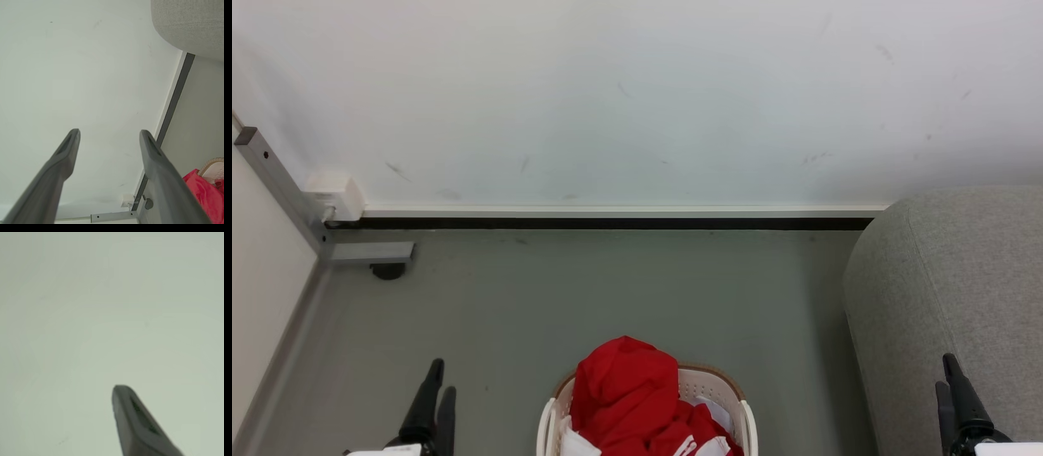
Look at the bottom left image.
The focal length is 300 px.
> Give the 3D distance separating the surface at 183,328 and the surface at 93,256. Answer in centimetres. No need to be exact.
That's roughly 26 cm.
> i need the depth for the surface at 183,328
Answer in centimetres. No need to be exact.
Looks like 73 cm.
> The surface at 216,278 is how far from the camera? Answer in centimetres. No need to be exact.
69 cm or so.
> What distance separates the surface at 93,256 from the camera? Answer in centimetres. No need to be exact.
Around 65 cm.
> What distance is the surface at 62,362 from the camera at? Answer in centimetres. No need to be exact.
Roughly 75 cm from the viewpoint.
